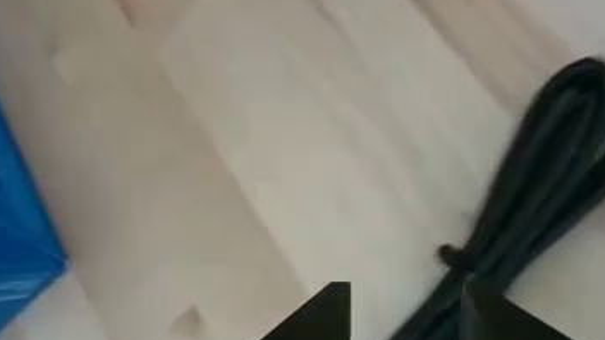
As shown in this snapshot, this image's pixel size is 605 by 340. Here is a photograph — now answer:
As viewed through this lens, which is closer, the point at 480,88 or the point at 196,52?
the point at 480,88

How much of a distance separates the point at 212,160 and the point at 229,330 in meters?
0.07

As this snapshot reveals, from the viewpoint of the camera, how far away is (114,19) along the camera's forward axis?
0.28 m

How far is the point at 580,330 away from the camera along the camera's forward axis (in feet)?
0.52

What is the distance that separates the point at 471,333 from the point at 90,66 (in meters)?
0.24

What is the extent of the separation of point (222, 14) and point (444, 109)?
0.11 m

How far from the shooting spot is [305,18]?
22.2 cm

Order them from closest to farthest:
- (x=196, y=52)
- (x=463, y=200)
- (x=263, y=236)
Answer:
(x=463, y=200) → (x=263, y=236) → (x=196, y=52)

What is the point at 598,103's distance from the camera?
5.85 inches

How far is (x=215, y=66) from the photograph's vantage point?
242mm

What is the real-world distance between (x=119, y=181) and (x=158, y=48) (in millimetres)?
62

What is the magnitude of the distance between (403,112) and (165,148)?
0.361ft

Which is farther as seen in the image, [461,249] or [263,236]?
[263,236]

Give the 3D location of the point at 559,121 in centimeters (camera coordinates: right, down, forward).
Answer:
(7.3, -1.4, 15.3)

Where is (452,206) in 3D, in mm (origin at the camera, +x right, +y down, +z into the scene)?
(51, 12, 183)

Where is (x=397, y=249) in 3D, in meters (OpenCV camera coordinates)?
(0.034, 0.028, 0.191)

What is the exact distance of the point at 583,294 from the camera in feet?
0.52

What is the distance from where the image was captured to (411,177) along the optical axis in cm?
19.2

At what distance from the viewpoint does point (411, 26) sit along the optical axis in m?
0.20

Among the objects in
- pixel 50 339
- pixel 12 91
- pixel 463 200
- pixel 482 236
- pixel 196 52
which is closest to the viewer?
pixel 482 236

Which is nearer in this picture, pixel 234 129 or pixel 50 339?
pixel 234 129

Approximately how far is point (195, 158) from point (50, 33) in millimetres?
117

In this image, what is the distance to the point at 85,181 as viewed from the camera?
0.901 ft
